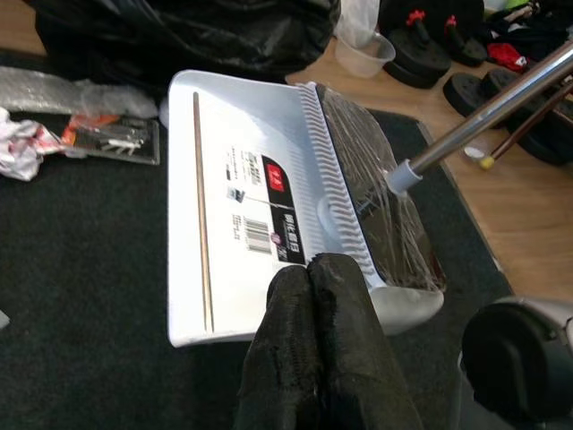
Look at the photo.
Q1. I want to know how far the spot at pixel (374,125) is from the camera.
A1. 36.7 centimetres.

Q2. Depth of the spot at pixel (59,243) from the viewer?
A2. 45.1 centimetres.

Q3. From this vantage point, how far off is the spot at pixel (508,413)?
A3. 26.6 centimetres.

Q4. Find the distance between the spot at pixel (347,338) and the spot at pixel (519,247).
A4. 85.7 centimetres.

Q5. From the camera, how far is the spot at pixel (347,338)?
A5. 6.4 centimetres.

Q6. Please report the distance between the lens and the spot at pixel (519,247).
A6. 77.4 centimetres.

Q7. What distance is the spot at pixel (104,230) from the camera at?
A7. 47.8 centimetres.

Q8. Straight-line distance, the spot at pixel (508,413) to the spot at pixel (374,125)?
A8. 26.6 centimetres.

